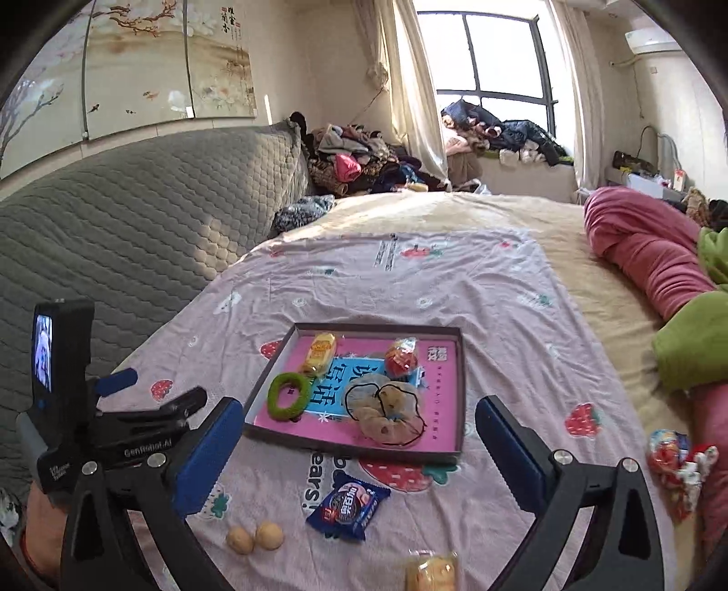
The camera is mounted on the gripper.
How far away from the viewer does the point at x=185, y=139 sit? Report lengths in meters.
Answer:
The camera is 0.778 meters from the point at x=185, y=139.
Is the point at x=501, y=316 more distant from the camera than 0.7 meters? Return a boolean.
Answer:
False
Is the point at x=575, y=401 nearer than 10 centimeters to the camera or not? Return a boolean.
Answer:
False
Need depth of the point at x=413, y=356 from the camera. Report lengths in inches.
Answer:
Close to 15.3 inches.
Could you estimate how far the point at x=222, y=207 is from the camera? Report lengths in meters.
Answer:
Looks like 0.948 meters.
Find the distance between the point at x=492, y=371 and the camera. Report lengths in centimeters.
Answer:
38.9 centimeters.
